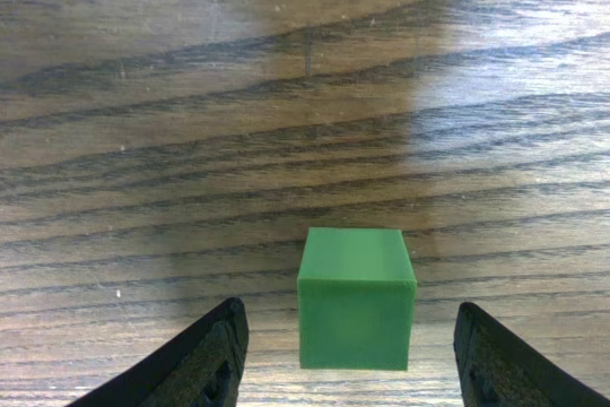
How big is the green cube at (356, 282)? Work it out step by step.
Physical size ≈ 3.5 cm
Endpoints: (356, 228), (356, 367)
Apparent size = 367 - 228 = 139 px
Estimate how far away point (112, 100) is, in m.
0.091
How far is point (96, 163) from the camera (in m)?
0.096
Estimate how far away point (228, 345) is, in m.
0.088
